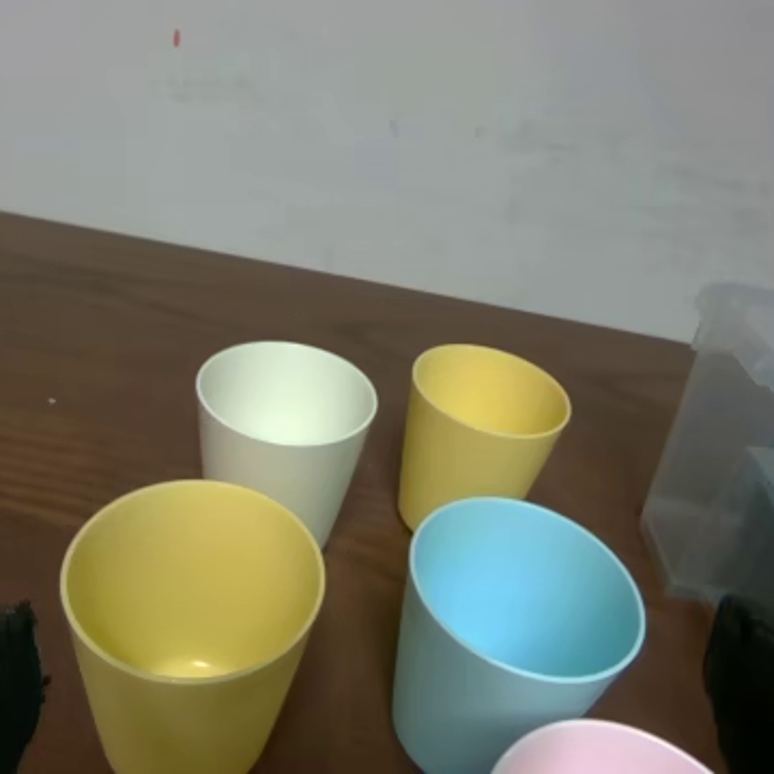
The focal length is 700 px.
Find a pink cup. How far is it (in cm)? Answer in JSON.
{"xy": [592, 738], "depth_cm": 20.2}
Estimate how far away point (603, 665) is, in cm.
22.7
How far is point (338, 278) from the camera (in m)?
0.604
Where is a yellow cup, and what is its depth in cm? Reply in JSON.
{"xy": [486, 405], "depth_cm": 35.9}
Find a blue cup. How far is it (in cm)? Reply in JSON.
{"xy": [523, 613], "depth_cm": 27.1}
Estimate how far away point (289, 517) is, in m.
0.232
